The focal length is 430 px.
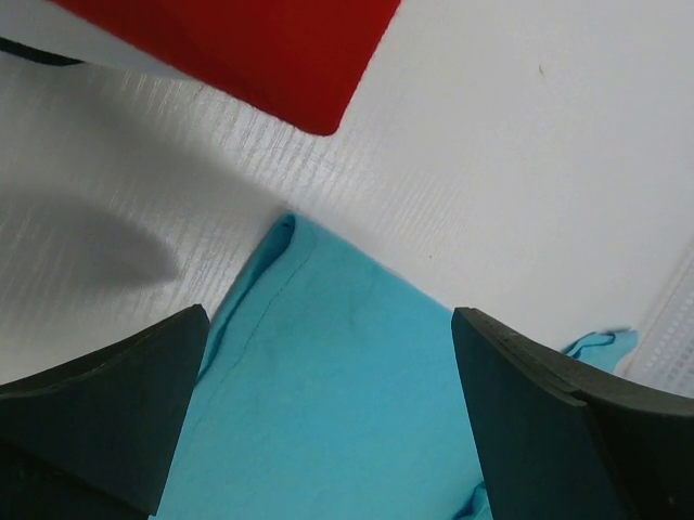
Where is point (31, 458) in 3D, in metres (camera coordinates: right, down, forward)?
(-0.049, 0.030, 0.065)

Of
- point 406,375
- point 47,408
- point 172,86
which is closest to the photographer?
point 47,408

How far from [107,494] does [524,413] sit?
0.292 feet

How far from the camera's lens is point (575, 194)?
0.972 ft

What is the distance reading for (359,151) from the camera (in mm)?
180

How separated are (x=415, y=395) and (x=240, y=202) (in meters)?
0.193

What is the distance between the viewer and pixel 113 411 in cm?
8.8

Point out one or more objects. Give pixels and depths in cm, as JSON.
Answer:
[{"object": "red shirt", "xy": [271, 54], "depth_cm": 7.1}]

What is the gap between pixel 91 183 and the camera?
130 millimetres

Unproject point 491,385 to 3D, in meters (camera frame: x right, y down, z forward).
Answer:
(0.037, 0.032, 0.111)

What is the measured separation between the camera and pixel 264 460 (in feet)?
0.753

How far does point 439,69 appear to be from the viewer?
18.5 centimetres

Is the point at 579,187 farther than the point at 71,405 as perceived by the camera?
Yes

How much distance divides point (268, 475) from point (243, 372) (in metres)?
0.081

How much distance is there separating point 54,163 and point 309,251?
97 millimetres

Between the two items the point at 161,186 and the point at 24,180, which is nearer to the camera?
the point at 24,180

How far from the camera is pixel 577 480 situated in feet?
0.235

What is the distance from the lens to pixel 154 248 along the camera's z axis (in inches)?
5.86
